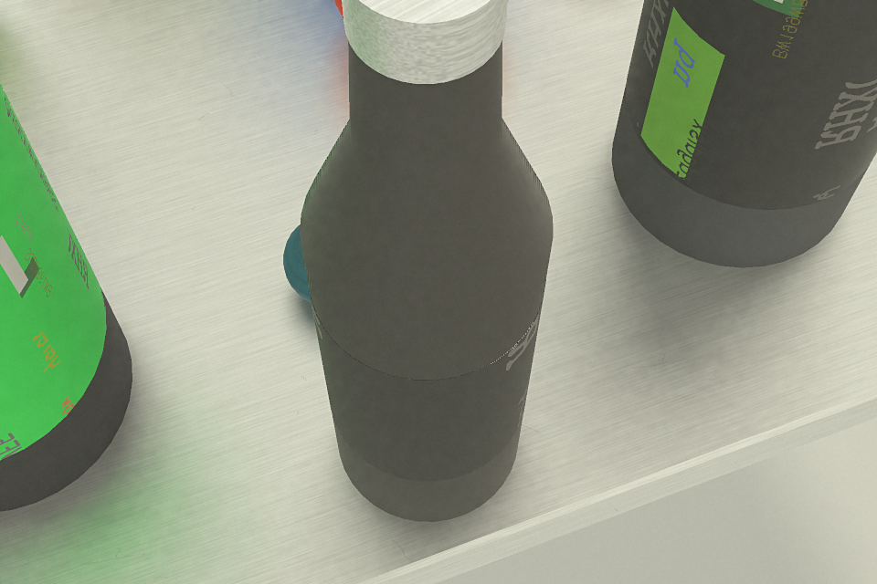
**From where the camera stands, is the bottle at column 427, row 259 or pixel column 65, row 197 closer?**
the bottle at column 427, row 259

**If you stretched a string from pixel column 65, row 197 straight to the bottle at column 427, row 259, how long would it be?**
around 9.3 inches

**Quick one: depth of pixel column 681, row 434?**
around 16.9 inches

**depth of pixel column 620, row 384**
around 17.2 inches

